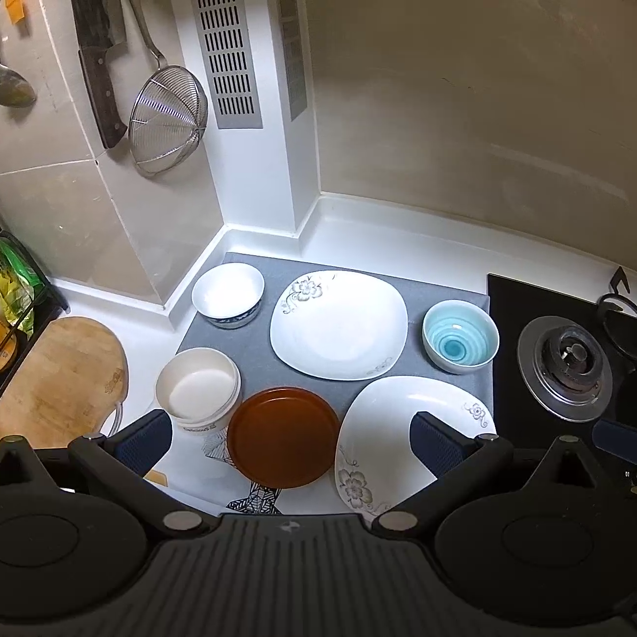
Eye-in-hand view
gas stove pixel	x=564, y=368
depth to the grey mat @ x=256, y=362	55.1 centimeters
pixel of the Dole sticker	Not in this picture
brown round plate position in the image	x=282, y=435
